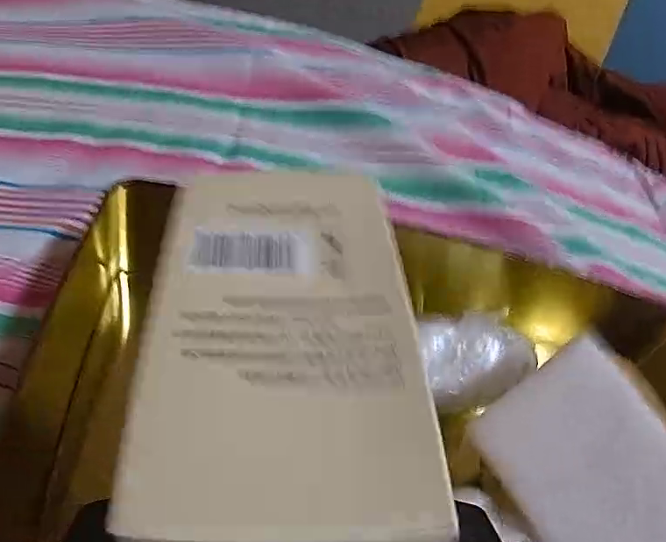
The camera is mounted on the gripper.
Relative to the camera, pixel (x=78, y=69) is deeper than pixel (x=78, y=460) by 0.142 m.
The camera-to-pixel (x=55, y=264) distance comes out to 0.206 m.
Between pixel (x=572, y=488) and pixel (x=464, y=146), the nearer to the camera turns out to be pixel (x=572, y=488).
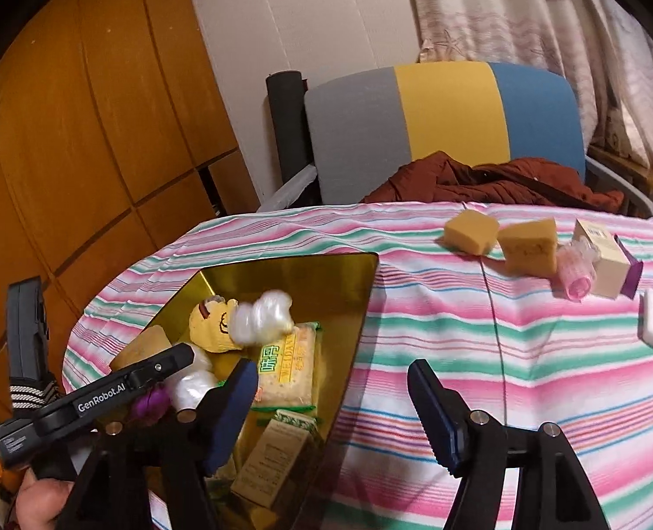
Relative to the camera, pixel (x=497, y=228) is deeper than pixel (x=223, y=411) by 0.205 m.
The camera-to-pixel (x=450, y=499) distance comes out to 0.104 m.
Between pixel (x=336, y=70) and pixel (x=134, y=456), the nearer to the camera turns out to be pixel (x=134, y=456).
